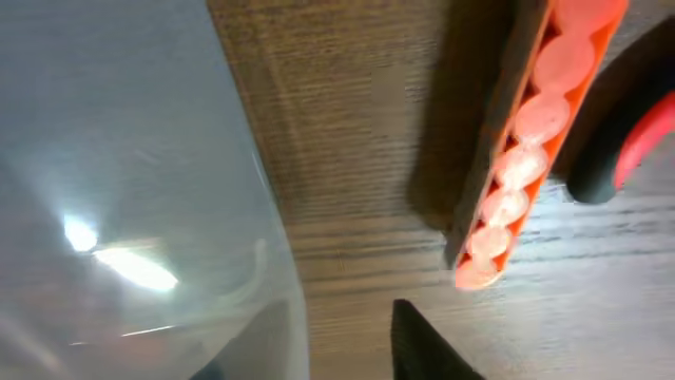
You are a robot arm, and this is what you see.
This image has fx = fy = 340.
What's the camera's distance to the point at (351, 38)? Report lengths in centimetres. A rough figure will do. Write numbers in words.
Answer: nine centimetres
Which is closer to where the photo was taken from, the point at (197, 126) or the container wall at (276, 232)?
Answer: the point at (197, 126)
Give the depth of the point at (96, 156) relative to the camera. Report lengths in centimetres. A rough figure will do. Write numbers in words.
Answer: eleven centimetres
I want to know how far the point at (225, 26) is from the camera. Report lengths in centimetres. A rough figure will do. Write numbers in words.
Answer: nine centimetres
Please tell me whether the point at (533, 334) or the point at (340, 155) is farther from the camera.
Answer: the point at (533, 334)
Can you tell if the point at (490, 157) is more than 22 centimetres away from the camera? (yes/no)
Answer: no
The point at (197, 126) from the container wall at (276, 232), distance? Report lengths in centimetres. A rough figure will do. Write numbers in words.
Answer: four centimetres
